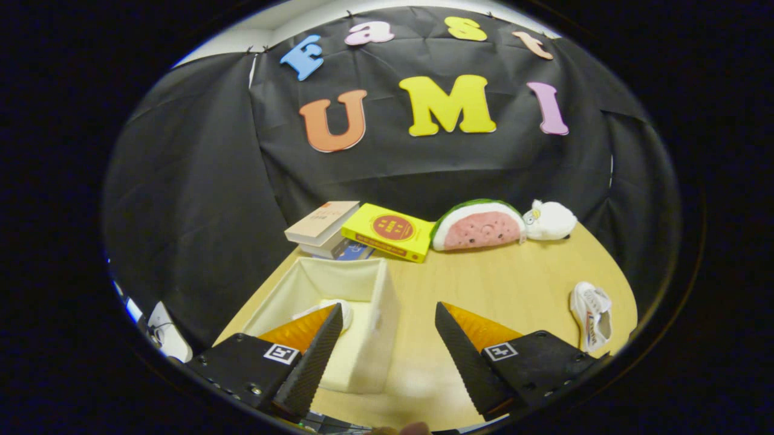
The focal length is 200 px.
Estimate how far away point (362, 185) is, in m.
0.819
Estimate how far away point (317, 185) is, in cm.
85.0
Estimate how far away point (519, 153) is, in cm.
63.8
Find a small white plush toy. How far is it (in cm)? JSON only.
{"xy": [551, 220], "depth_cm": 45.4}
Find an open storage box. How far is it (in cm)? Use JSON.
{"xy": [369, 338], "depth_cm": 20.2}
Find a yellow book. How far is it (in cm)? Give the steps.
Location: (389, 231)
Endpoints: (349, 218), (429, 244)
Size in pixels = sqrt((429 - 349)**2 + (244 - 218)**2) = 84 px
Physical size ~ 26.0 cm
Depth = focal length * physical size / size in pixels = 200 * 26.0 / 84 = 61.9 cm
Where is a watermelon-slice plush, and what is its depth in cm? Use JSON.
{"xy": [478, 227], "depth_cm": 50.8}
